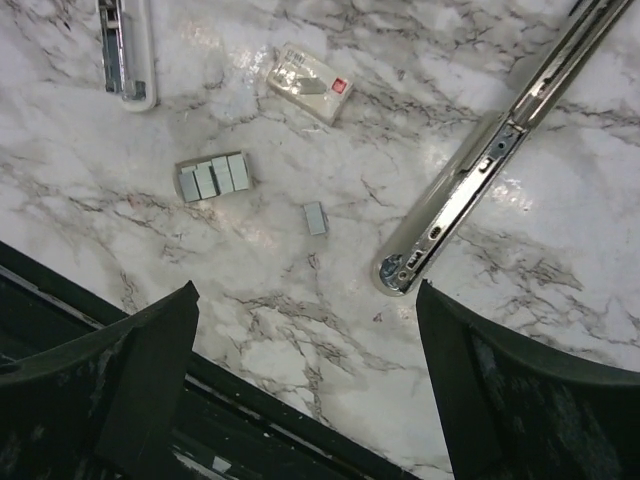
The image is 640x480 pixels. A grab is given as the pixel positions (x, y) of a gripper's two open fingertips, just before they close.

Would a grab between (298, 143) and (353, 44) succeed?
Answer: Yes

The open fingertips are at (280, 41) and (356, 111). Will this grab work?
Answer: Yes

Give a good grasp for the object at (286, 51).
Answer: [[291, 120], [332, 51]]

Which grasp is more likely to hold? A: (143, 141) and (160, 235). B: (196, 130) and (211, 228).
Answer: B

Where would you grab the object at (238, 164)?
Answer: [[187, 136], [233, 221]]

